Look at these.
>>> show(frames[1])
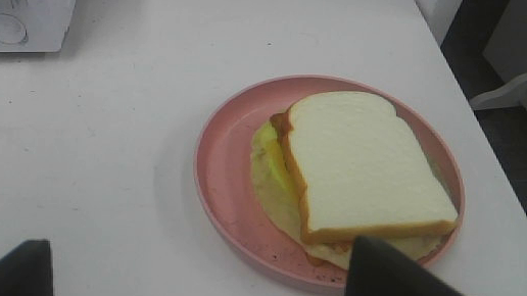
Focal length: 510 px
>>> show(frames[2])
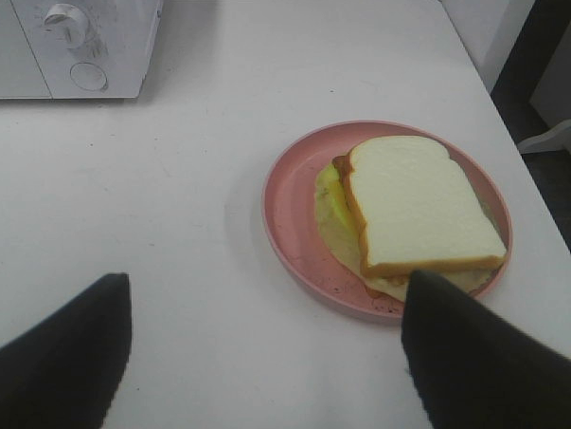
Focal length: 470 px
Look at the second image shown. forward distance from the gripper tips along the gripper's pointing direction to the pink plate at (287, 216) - 29 cm
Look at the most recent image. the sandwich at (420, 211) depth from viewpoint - 38 cm
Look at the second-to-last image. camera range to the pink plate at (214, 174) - 43 cm
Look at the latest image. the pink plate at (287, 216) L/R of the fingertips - right
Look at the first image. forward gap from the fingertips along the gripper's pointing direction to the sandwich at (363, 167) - 24 cm
